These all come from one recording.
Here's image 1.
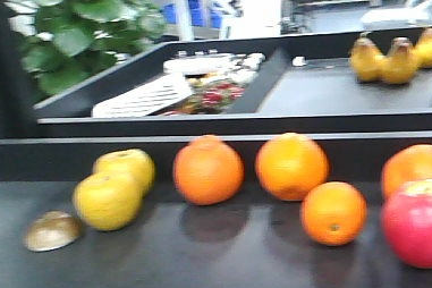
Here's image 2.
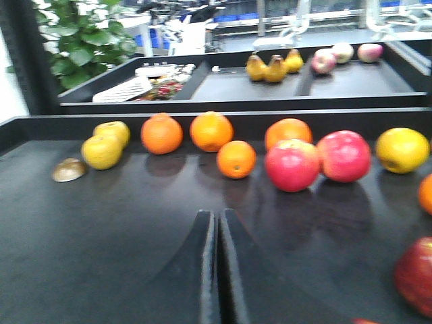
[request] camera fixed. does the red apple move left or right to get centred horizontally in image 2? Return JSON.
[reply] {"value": "left"}
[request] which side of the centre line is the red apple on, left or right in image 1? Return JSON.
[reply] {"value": "right"}
